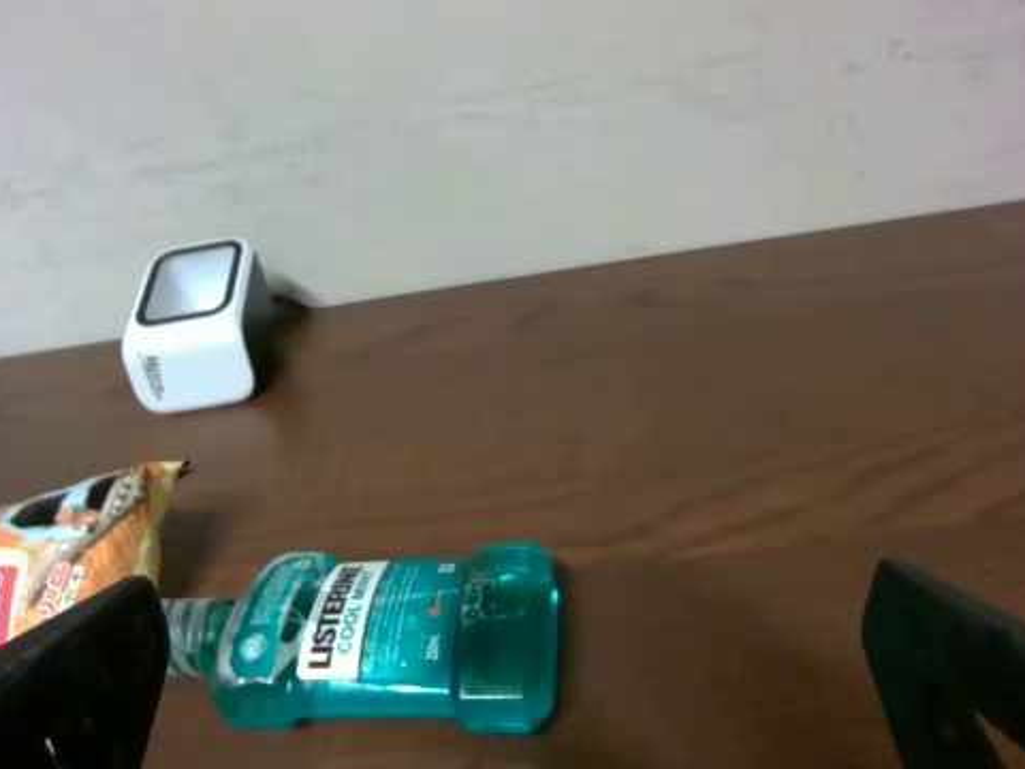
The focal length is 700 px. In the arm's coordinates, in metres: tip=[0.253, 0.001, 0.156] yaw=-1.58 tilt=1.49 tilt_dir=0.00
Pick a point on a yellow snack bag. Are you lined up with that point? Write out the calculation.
Yellow snack bag: at (33, 556)
Where the gripper would land if lowered straight down: below the image
Offset right in the image ≈ -0.222 m
Offset up in the image ≈ 0.155 m
Image right, in the arm's axes = (cos(yaw), sin(yaw)) = (cos(-1.58), sin(-1.58)) = (-0.009, -1.000)
Image up, in the arm's axes = (-sin(yaw), cos(yaw)) = (1.000, -0.009)
Move = offset right * image right + offset up * image up = -0.222 * (-0.009, -1.000) + 0.155 * (1.000, -0.009) = (0.157, 0.221) m
Goal = tip + move = (0.253, 0.001) + (0.157, 0.221) = (0.410, 0.222) m
Length of the move = sqrt(0.157^2 + 0.221^2) = 0.271 m
Lined up (within 0.02 m)? 0.271 >= 0.02, so no
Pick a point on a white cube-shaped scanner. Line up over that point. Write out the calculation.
White cube-shaped scanner: at (195, 340)
Where the gripper would land if lowered straight down: below the image
Offset right in the image ≈ -0.227 m
Offset up in the image ≈ 0.355 m
Image right, in the arm's axes = (cos(yaw), sin(yaw)) = (cos(-1.58), sin(-1.58)) = (-0.009, -1.000)
Image up, in the arm's axes = (-sin(yaw), cos(yaw)) = (1.000, -0.009)
Move = offset right * image right + offset up * image up = -0.227 * (-0.009, -1.000) + 0.355 * (1.000, -0.009) = (0.357, 0.224) m
Goal = tip + move = (0.253, 0.001) + (0.357, 0.224) = (0.610, 0.225) m
Length of the move = sqrt(0.357^2 + 0.224^2) = 0.421 m
Already lined up (within 0.02 m)? 0.421 >= 0.02, so no
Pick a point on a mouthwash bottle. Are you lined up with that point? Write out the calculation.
Mouthwash bottle: at (417, 637)
Where the gripper would land if lowered straight down: below the image
Offset right in the image ≈ -0.052 m
Offset up in the image ≈ 0.108 m
Image right, in the arm's axes = (cos(yaw), sin(yaw)) = (cos(-1.58), sin(-1.58)) = (-0.009, -1.000)
Image up, in the arm's axes = (-sin(yaw), cos(yaw)) = (1.000, -0.009)
Move = offset right * image right + offset up * image up = -0.052 * (-0.009, -1.000) + 0.108 * (1.000, -0.009) = (0.108, 0.051) m
Goal = tip + move = (0.253, 0.001) + (0.108, 0.051) = (0.361, 0.052) m
Length of the move = sqrt(0.108^2 + 0.051^2) = 0.119 m
Lined up (within 0.02 m)? 0.119 >= 0.02, so no
